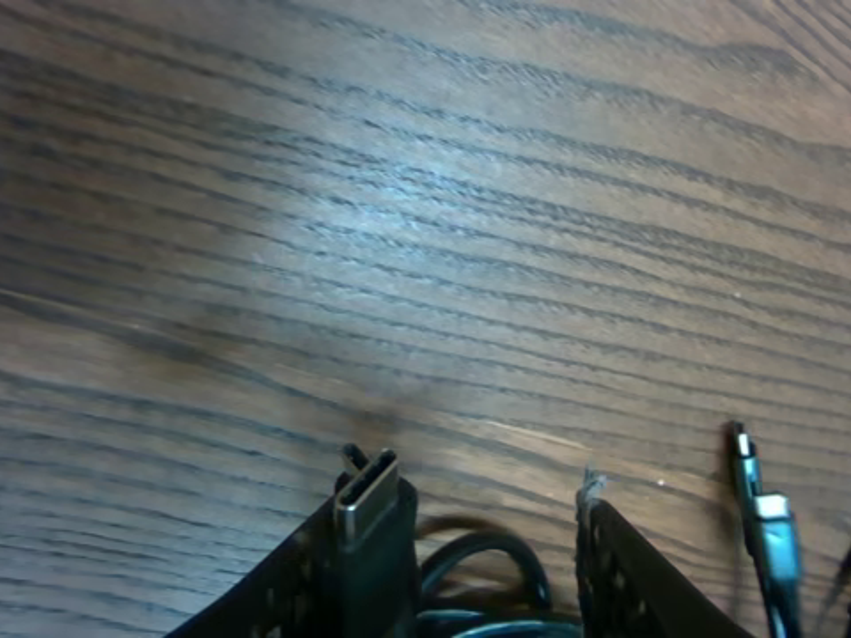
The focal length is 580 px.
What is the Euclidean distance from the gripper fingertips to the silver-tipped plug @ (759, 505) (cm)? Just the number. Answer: 12.7
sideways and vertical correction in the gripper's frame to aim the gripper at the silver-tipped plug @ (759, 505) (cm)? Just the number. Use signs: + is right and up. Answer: 9.0, -6.1
